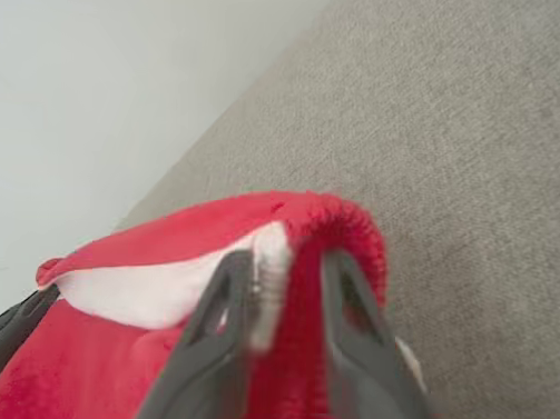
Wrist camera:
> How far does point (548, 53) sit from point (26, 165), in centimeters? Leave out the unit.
52.8
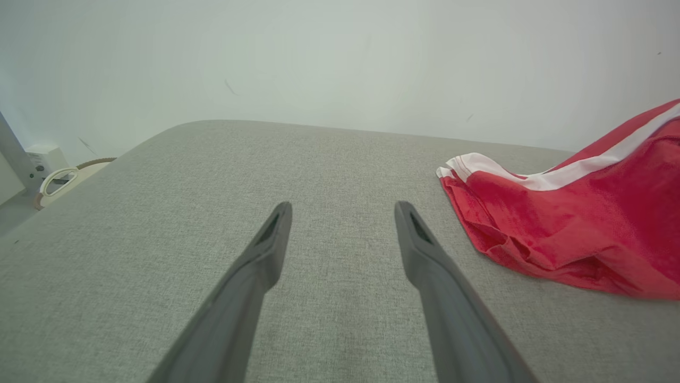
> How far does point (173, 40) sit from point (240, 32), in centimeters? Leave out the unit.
14.9
